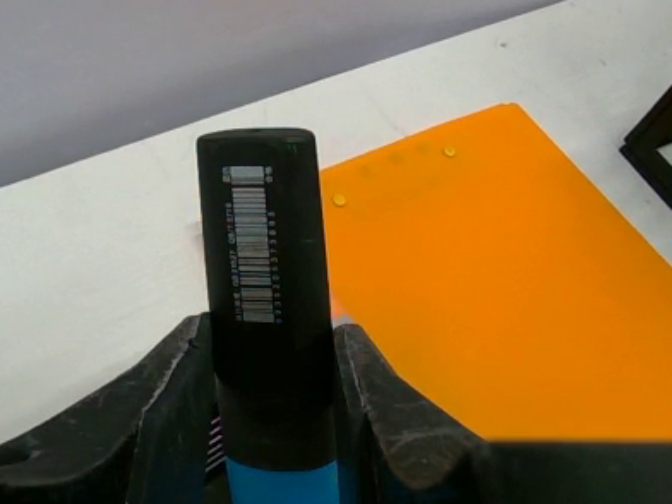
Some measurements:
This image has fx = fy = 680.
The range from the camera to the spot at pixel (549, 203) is 17 inches.
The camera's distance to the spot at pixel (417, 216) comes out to 16 inches.
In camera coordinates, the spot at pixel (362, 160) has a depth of 16 inches.
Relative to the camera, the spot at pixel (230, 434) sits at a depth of 6 inches.
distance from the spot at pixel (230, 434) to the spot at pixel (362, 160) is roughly 11 inches
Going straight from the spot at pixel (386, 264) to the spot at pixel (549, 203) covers 5 inches.
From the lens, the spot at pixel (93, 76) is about 14 inches away.
